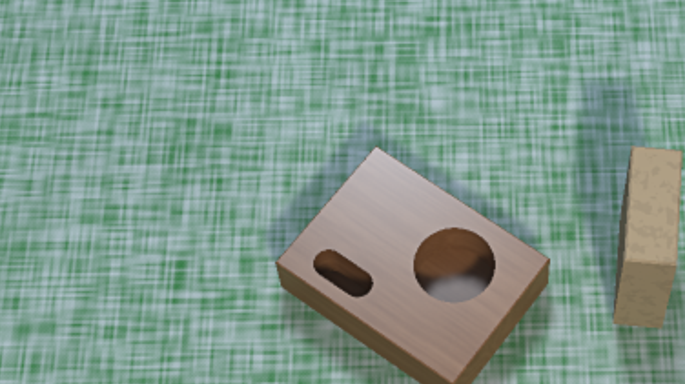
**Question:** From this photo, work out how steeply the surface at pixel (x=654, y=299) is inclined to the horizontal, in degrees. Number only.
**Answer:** 90

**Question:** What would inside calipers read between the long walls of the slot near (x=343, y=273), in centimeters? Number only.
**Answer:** 1

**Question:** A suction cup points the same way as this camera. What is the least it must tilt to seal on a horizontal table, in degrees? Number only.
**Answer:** 27

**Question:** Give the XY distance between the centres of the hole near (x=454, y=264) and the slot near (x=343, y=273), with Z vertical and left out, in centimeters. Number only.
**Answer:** 4

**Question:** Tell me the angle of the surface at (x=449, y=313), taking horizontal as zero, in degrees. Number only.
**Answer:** 0

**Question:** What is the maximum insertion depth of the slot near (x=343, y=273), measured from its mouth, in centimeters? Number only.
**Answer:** 2

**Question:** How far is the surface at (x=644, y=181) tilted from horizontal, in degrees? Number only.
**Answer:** 0

